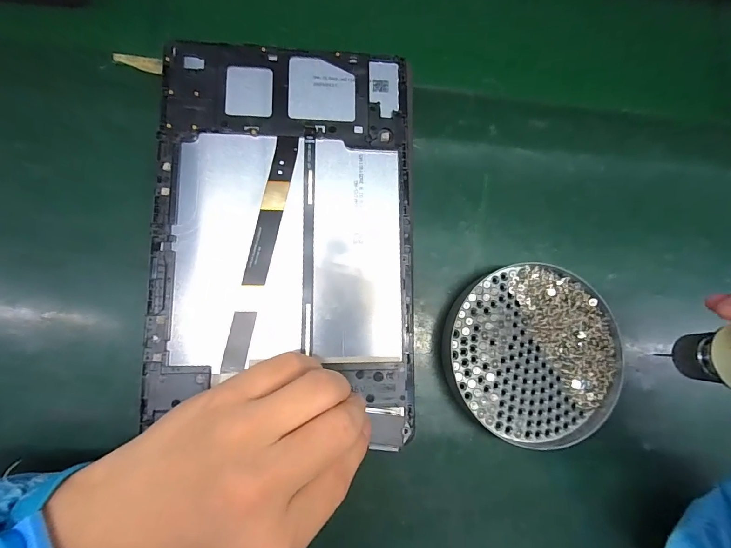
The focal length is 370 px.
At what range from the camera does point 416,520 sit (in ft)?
0.777

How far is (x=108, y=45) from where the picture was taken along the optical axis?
0.251 metres

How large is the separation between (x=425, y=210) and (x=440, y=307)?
6.8 cm

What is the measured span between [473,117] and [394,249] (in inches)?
4.95

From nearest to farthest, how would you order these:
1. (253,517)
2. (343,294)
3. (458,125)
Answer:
(253,517) → (343,294) → (458,125)

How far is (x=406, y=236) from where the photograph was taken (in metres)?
0.233

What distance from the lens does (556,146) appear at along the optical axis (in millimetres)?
281

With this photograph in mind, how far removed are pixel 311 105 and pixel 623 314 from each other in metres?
0.264

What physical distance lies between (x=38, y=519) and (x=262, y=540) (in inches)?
3.40

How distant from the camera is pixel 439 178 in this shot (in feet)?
0.869

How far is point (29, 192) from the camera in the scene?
25.5cm

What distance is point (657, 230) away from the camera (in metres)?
0.281

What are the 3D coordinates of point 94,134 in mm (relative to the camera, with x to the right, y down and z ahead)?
(-185, -95, 256)

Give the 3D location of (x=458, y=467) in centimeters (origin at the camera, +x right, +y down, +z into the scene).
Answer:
(6.0, 12.6, 24.3)

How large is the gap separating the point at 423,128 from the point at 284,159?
0.102m

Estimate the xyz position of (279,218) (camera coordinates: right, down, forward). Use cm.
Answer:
(-5.2, -3.3, 22.4)

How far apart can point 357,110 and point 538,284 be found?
0.163 meters

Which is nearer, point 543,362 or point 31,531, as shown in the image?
point 31,531

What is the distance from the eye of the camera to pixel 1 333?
0.222 meters

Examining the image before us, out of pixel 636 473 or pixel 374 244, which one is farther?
pixel 636 473

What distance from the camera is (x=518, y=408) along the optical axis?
0.240 meters

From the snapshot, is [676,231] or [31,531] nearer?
[31,531]

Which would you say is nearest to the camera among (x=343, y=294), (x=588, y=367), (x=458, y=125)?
(x=343, y=294)
